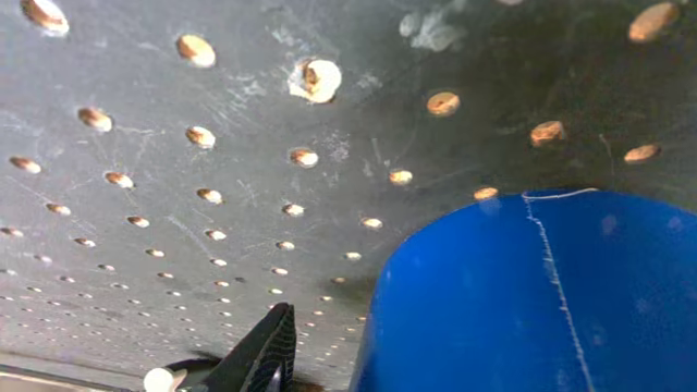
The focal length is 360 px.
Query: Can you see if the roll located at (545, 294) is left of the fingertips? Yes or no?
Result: no
